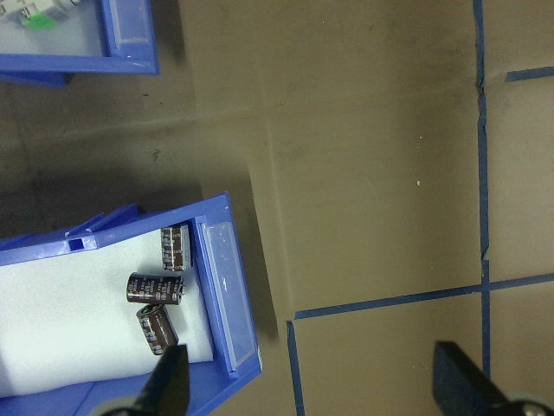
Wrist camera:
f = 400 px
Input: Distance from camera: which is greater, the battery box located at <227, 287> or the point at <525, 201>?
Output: the point at <525, 201>
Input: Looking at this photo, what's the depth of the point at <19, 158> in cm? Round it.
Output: roughly 42 cm
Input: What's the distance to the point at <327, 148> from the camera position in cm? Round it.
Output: roughly 43 cm
